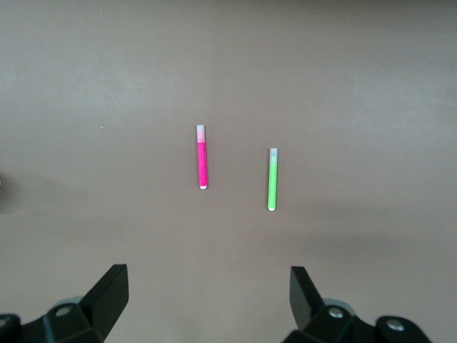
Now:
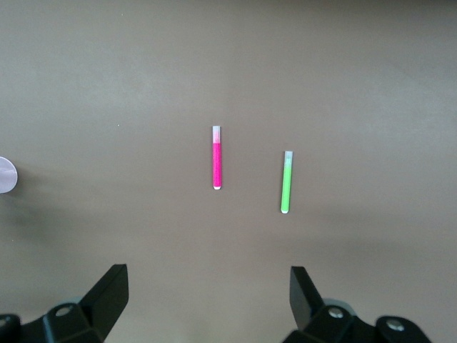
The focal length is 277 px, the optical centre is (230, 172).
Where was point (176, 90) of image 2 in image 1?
[159, 90]
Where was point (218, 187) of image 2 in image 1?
[205, 186]
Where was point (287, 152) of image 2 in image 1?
[272, 149]
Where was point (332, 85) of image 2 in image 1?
[314, 81]
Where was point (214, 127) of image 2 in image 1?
[198, 126]
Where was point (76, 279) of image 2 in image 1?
[64, 283]
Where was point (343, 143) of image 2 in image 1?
[328, 139]
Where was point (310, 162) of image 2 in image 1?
[295, 159]
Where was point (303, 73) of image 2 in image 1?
[286, 70]
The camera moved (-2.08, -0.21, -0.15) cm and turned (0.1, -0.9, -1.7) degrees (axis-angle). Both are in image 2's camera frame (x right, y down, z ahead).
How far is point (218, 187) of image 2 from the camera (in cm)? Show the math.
Match in image 1: (205, 186)
Lens distortion: small
Corrected for the turn = (205, 186) rotated by (-0.1, 0.9, 1.7) degrees = (209, 186)
Shift in x = 209 - 218 = -9 px, too small to triangulate
Depth by eye ~ 59.0 cm
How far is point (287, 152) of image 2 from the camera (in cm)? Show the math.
Match in image 1: (272, 149)
Lens distortion: small
Corrected for the turn = (272, 149) rotated by (-0.1, 0.9, 1.7) degrees = (277, 151)
Shift in x = 277 - 287 = -10 px
Pixels from centre = 277 - 230 = 47 px
Depth = (focal length * move right - pixels from centre * move ahead) / shift = (277 * (-2.08) - 47 * (-0.15)) / (-10) = (-576.16 - (-7.05)) / (-10) = -569.11 / (-10) = 56.9 cm
